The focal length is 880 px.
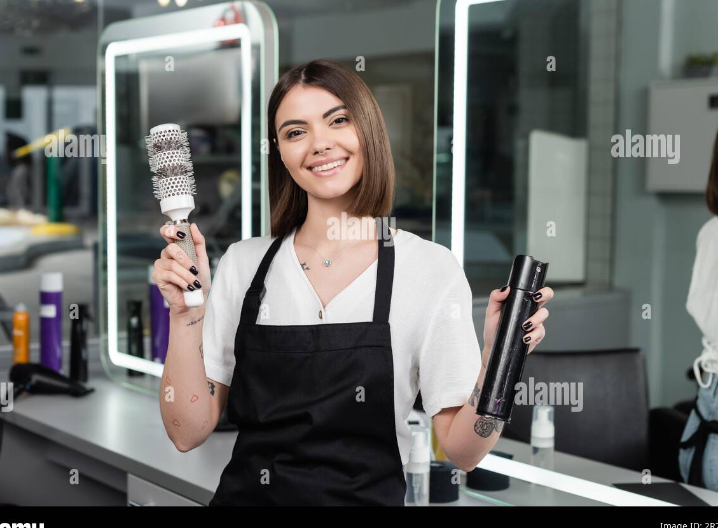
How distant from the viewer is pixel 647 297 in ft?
13.4

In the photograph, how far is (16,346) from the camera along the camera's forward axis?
2.42m

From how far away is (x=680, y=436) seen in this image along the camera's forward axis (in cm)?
256

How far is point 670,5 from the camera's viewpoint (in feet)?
13.1

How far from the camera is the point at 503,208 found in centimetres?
421

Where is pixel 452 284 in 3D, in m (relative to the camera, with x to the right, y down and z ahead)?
(0.12, 0.03, 1.11)

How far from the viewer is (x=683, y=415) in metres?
2.64

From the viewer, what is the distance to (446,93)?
154 centimetres

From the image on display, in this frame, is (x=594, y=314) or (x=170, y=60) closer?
(x=170, y=60)

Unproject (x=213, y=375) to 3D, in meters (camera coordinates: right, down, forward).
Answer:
(-0.19, 0.15, 1.16)

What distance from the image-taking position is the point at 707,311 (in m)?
2.03

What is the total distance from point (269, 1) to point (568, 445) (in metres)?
3.62

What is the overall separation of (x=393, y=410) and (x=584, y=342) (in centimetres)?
286

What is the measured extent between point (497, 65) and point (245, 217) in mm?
2712

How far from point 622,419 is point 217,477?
123 cm

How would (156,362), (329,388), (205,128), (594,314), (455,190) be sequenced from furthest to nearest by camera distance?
(594,314) > (205,128) > (156,362) > (455,190) > (329,388)

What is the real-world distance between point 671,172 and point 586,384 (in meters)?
1.88

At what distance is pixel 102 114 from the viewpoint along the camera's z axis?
2.35 meters

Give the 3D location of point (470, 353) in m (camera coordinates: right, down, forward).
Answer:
(0.14, 0.11, 1.08)

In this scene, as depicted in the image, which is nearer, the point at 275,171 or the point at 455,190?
the point at 275,171

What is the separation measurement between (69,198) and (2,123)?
49 cm

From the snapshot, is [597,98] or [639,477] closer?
[639,477]

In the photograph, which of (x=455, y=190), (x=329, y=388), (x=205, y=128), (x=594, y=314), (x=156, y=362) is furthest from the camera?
(x=594, y=314)
